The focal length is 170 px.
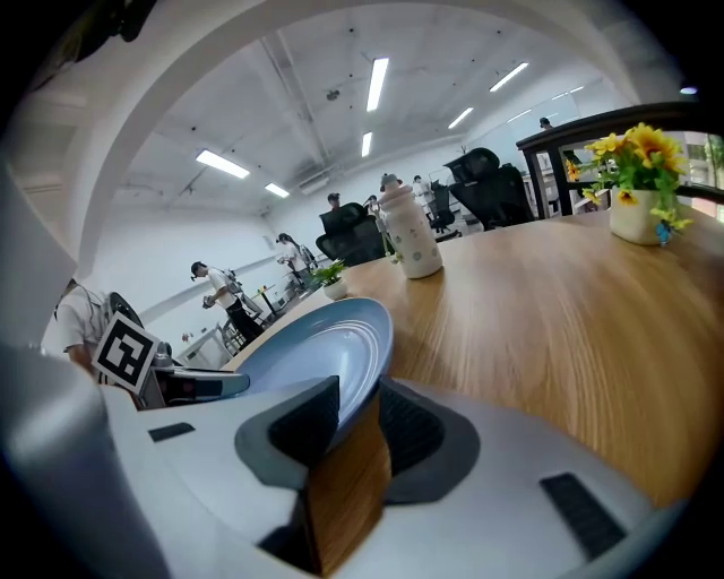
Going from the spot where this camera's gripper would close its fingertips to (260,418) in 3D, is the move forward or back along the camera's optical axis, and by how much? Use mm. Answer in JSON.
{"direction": "back", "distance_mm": 53}

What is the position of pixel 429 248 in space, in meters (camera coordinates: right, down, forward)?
(0.119, -0.080, 0.280)

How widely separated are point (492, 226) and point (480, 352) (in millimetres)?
1254

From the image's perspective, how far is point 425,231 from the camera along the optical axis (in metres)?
0.274

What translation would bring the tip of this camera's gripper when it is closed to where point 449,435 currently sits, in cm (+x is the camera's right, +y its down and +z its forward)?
(3.9, -0.2, -6.0)

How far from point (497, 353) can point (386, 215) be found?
0.859ft

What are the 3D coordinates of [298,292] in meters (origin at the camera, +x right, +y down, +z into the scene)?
(-1.768, -0.045, 4.623)

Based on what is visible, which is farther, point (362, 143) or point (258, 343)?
point (362, 143)

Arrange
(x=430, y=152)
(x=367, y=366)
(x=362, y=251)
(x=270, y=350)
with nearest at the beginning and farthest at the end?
(x=367, y=366)
(x=270, y=350)
(x=362, y=251)
(x=430, y=152)

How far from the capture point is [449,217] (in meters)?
2.809

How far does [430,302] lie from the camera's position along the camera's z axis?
0.228 meters

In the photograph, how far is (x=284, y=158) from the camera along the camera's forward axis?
10.675 ft

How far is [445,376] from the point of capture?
0.124 m

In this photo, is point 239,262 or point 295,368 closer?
point 295,368

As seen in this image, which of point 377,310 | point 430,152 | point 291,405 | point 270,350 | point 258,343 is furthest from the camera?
point 430,152

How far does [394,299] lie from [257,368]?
0.763ft

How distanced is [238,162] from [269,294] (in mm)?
3143

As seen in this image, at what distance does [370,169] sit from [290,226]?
298.9 cm

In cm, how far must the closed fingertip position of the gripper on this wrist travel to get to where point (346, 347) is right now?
7.6

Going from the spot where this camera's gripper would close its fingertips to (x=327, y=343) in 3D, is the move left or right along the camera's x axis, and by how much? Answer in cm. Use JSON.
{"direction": "left", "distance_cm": 3.5}

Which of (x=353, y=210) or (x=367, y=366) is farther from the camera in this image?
(x=353, y=210)

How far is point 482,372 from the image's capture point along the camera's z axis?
0.109 meters

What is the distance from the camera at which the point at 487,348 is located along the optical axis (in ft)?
0.406

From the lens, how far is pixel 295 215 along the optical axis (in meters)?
4.830

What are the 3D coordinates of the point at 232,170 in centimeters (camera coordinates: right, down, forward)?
(-206.2, -198.9, 198.9)

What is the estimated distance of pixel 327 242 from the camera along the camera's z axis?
3.310ft

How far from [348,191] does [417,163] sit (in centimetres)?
219.7
